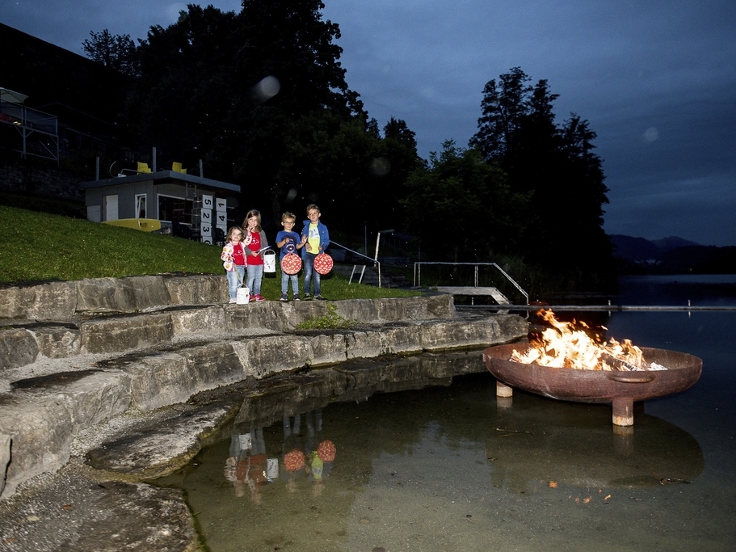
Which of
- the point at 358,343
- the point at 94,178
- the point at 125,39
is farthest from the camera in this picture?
the point at 125,39

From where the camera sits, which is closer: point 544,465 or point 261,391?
point 544,465

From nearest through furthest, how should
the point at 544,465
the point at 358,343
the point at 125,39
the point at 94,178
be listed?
the point at 544,465 → the point at 358,343 → the point at 94,178 → the point at 125,39

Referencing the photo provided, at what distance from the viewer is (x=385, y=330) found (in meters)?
9.93

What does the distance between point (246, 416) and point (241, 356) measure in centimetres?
154

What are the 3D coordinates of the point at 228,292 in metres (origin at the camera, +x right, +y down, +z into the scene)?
(-2.62, 0.31, 9.71)

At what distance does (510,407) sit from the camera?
21.8 feet

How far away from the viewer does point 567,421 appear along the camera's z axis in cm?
605

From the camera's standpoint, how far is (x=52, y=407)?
13.7 ft

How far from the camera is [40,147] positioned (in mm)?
31238

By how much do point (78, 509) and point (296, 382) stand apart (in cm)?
410

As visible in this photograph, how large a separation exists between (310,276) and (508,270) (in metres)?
16.4

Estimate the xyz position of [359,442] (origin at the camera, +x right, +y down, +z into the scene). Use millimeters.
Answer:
(-83, 1712, 5320)

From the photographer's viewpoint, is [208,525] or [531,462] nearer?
[208,525]

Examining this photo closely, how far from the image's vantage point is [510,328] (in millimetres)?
12372

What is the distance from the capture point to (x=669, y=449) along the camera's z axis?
16.8ft

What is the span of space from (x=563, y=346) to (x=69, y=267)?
753cm

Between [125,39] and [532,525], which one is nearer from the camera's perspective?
[532,525]

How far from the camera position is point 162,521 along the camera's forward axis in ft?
11.3

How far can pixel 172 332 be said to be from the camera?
7391 millimetres

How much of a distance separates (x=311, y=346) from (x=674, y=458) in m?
5.34

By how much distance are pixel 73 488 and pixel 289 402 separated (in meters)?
3.06

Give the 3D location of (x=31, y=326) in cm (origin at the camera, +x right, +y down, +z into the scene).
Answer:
(-387, 58, 593)
